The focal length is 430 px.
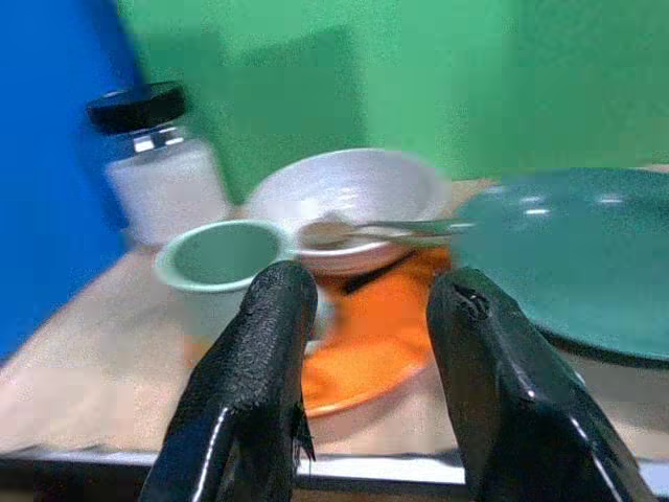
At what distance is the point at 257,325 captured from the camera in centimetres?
7.1

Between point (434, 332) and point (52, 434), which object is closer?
point (434, 332)

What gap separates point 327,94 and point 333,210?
0.13 meters

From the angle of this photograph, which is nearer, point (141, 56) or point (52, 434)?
point (52, 434)

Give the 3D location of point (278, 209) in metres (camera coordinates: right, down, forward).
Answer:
(-0.052, -0.036, 0.375)

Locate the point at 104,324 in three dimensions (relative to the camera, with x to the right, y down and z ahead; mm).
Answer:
(-199, 63, 360)

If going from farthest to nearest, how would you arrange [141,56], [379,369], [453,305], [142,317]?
[141,56]
[142,317]
[379,369]
[453,305]

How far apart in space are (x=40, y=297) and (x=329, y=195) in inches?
10.64

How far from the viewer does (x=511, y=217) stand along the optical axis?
36.5cm

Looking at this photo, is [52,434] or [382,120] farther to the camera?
[382,120]

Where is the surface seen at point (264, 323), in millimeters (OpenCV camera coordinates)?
(-12, 12, 71)

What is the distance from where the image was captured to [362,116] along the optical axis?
444 mm

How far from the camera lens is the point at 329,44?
1.345 feet

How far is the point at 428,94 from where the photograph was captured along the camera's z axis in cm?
42.6

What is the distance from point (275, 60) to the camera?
1.384ft

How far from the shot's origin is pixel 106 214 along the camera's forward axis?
1.404ft

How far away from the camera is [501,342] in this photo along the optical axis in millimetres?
67

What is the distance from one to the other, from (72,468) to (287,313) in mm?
271

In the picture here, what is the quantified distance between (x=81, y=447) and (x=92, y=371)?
6.5cm

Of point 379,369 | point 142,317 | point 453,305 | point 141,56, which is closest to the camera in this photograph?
point 453,305

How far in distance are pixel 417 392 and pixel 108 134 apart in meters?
0.34

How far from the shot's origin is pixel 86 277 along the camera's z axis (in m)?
0.41

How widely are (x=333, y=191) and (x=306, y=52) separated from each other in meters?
0.14
